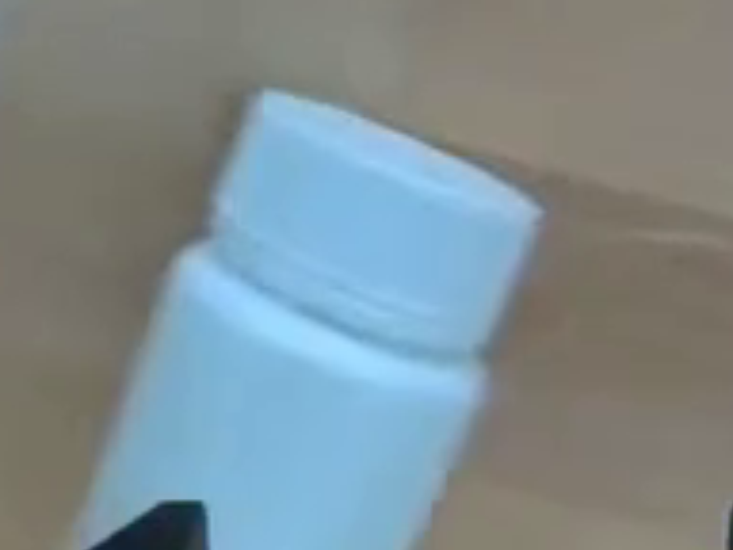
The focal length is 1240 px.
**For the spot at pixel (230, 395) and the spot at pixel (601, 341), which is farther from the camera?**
spot at pixel (601, 341)

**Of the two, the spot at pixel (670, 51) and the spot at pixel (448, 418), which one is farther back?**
spot at pixel (670, 51)

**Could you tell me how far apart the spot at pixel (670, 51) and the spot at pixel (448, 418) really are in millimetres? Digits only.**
58

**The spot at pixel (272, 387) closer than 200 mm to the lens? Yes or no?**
Yes.

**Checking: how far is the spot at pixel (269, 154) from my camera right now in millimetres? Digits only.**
135

